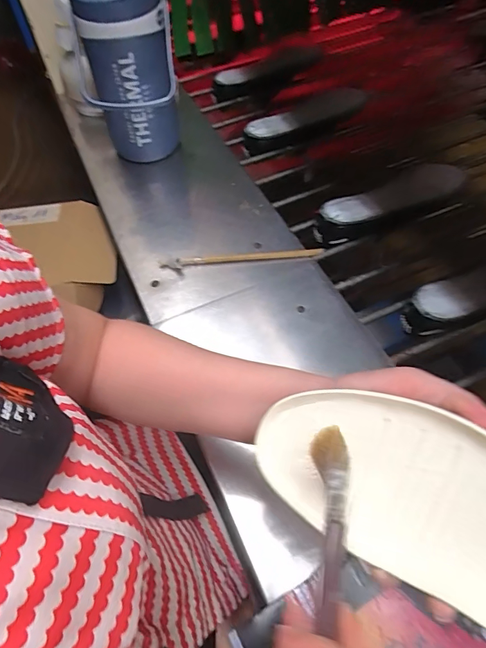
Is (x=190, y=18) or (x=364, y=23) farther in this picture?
(x=364, y=23)

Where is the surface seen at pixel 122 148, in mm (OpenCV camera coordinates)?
(-201, -290, 679)

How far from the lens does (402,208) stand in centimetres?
63.3

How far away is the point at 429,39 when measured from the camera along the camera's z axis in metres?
1.027

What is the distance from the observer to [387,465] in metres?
0.244

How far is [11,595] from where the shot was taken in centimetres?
16.4

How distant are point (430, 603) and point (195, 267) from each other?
456mm

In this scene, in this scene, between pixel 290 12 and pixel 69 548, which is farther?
pixel 290 12

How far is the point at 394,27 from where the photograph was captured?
110.2 cm

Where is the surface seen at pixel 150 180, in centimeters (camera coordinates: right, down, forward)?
(-15.8, -24.0, 69.2)

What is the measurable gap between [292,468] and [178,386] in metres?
0.109

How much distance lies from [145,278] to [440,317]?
39.1 centimetres

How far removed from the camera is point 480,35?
3.231ft

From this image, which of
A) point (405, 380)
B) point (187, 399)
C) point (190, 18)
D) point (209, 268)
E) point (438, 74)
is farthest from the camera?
point (438, 74)

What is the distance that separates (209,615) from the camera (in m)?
0.358

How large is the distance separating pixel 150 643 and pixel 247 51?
1.044 m

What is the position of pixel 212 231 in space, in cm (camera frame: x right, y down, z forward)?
(-4.7, -13.7, 61.3)

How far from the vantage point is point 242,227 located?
1.988 feet

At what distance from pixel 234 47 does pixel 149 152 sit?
17.24 inches

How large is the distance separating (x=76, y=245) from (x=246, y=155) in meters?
0.354

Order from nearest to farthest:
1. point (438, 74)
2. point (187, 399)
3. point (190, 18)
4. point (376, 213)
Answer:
1. point (187, 399)
2. point (376, 213)
3. point (190, 18)
4. point (438, 74)

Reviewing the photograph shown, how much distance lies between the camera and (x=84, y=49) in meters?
0.559

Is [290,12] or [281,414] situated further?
[290,12]
